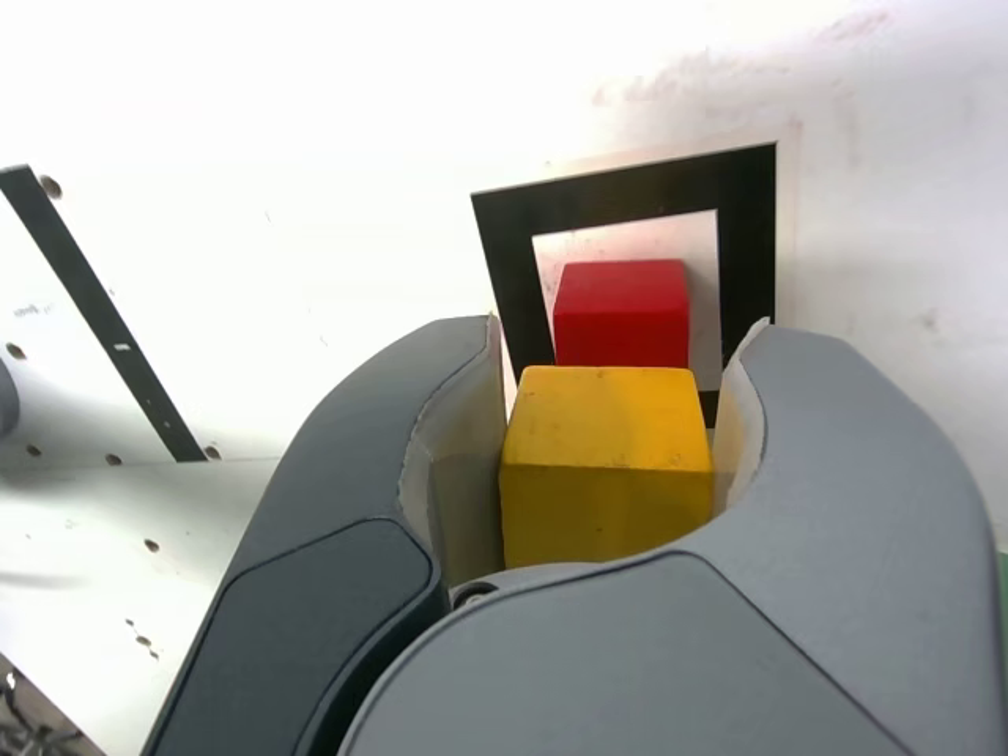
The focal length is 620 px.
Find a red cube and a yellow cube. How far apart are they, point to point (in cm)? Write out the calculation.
Red cube: pixel (621, 314), depth ≈ 17.5 cm
Yellow cube: pixel (607, 476), depth ≈ 11.1 cm
Gap in the image plane ≈ 3.9 cm
Depth gap = 17.5 - 11.1 = 6.4 cm
Distance = √(gap in the image plane² + depth gap²) = √(3.9² + 6.4²) = 7.5 cm
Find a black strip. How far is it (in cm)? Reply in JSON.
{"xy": [25, 205], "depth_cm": 24.7}
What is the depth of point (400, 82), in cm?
19.5
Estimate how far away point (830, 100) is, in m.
0.175
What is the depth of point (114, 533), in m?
0.363
